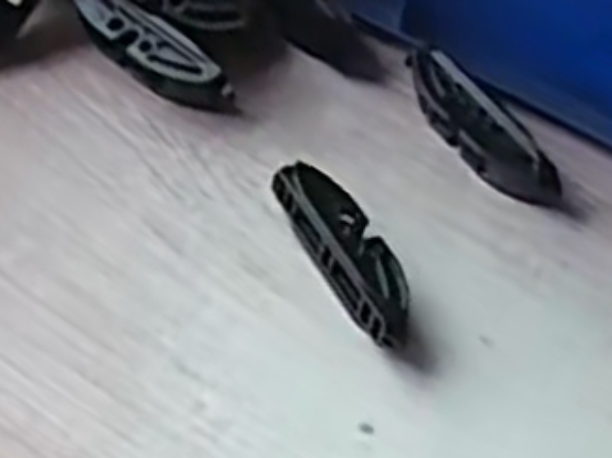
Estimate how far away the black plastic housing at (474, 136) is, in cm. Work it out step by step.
Edge pixels: (409, 54), (554, 206)
Actual size ≈ 7.7 cm
Apparent size = sqrt((554 - 409)^2 + (206 - 54)^2) = 210 px
Focal length ≈ 1300 px
Depth = focal length * actual size / apparent size = 1300 * 7.7 / 210 = 47.7 cm
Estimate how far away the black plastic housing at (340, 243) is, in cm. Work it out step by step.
Edge pixels: (284, 165), (405, 342)
Actual size ≈ 7.3 cm
Apparent size = sqrt((405 - 284)^2 + (342 - 165)^2) = 214 px
Depth = focal length * actual size / apparent size = 1300 * 7.3 / 214 = 44.3 cm
